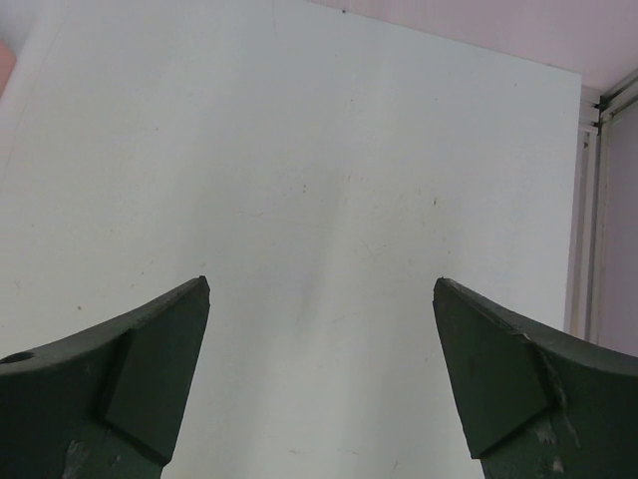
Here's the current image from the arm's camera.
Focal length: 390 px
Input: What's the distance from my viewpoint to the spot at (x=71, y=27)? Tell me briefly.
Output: The z-distance from the camera to the spot at (x=71, y=27) is 18.8 in.
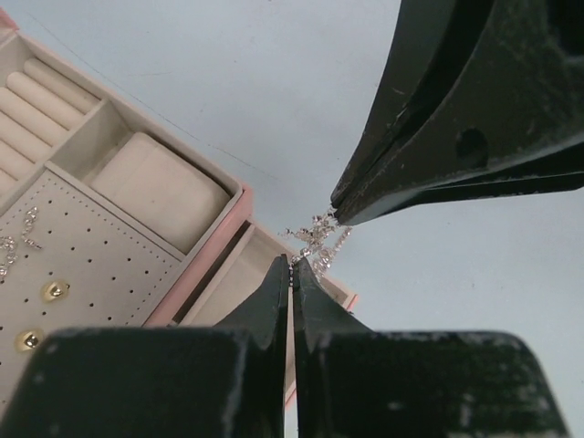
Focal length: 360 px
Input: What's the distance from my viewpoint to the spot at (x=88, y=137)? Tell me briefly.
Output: The z-distance from the camera to the spot at (x=88, y=137) is 8.4 in.
